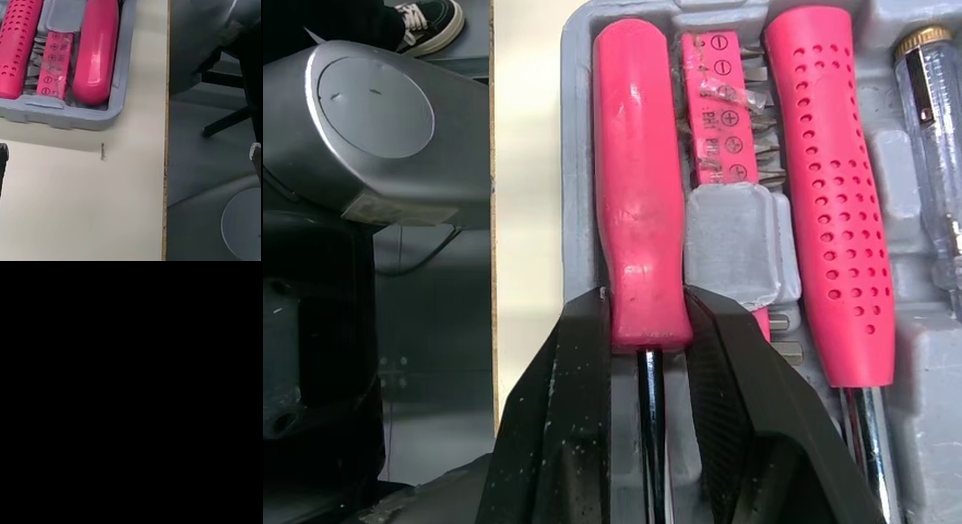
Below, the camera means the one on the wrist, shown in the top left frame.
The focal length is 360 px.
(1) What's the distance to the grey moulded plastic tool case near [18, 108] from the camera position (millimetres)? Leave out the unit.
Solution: 182
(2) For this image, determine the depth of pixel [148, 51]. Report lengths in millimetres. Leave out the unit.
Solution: 235
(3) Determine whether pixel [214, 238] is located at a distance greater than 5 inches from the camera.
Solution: yes
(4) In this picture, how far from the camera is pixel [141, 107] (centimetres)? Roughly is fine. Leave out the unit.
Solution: 22
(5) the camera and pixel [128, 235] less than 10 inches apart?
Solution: yes
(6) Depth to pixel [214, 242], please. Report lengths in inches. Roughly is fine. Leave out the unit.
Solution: 11
